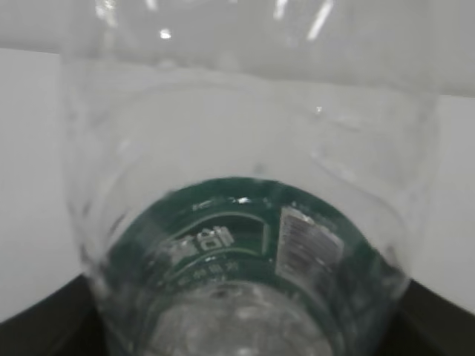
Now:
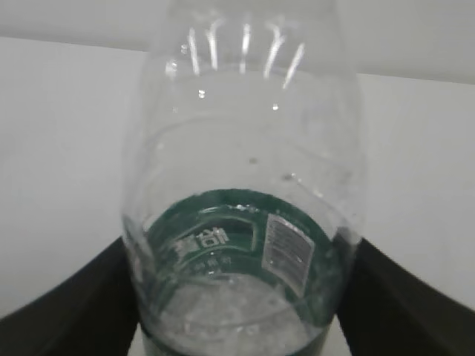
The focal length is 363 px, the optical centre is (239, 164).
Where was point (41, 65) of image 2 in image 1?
[2, 75]
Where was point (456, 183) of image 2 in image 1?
out of view
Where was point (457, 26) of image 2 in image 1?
out of view
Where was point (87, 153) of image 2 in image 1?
[35, 186]
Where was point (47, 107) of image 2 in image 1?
out of view
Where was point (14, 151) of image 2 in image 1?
out of view
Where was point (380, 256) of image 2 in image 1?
on the gripper
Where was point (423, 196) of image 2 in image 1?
out of view
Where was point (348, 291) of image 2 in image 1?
on the gripper
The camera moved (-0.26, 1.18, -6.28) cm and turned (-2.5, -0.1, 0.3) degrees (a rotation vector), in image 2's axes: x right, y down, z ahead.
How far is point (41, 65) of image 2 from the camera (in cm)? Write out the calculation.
Match in image 1: (2, 75)
Lens distortion: small
Corrected for the turn = (2, 75) rotated by (2.5, 0.1, -0.3) degrees = (0, 59)
Disparity in x = 0 − 41 = -41 px
Pixels from centre = 0 − 239 = -239 px
Depth = (focal length × move right − pixels from centre × move ahead) / disparity = (363 × (-0.26) − (-239) × (-6.28)) / (-41) = (-94.38 − 1500.92) / (-41) = -1595.3 / (-41) = 38.9 cm
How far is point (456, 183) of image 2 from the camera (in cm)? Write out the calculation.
Match in image 1: out of view, so can't triangulate
Estimated depth ≈ 25.9 cm
